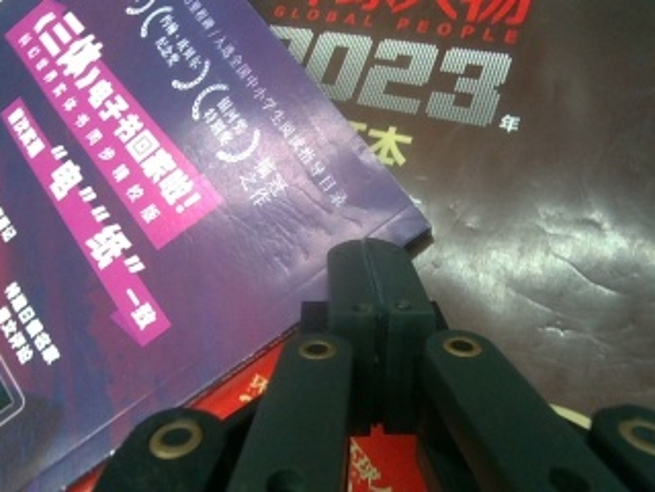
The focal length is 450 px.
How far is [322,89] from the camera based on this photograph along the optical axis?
0.133 meters

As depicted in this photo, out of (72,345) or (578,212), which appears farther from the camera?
(72,345)

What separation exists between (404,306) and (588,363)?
0.049 meters

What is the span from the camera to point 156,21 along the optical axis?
0.150m

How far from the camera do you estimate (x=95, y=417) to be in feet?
0.384

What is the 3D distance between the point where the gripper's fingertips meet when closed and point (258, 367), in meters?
0.035

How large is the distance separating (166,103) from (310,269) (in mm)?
75

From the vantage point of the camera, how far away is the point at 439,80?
0.405 ft

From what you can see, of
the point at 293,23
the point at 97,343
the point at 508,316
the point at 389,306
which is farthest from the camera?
the point at 293,23

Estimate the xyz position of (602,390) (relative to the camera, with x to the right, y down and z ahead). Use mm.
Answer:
(57, 30, 92)

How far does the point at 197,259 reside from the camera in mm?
121

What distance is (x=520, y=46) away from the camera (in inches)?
4.72

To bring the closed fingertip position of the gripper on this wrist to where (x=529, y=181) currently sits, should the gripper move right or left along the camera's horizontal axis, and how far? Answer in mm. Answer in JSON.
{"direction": "right", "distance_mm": 42}

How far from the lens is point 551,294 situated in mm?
100

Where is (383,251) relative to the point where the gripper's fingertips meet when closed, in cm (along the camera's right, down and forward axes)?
(0.4, -0.6, -1.9)

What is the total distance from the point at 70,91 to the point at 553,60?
153 millimetres

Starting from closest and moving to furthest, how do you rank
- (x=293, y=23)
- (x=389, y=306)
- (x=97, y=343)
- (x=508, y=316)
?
(x=389, y=306) < (x=508, y=316) < (x=97, y=343) < (x=293, y=23)

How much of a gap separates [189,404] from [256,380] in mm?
19

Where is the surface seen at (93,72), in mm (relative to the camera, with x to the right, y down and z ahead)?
(-81, -60, 152)

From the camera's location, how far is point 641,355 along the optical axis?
0.302 feet

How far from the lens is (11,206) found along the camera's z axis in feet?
0.478

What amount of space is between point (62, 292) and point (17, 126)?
70mm

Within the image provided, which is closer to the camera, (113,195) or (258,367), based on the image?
(258,367)

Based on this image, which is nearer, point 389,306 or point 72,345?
point 389,306

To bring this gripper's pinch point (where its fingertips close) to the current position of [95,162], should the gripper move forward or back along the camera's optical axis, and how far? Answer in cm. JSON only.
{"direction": "forward", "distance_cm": 2.8}

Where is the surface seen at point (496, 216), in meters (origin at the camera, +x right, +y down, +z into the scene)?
(0.041, -0.007, 0.109)
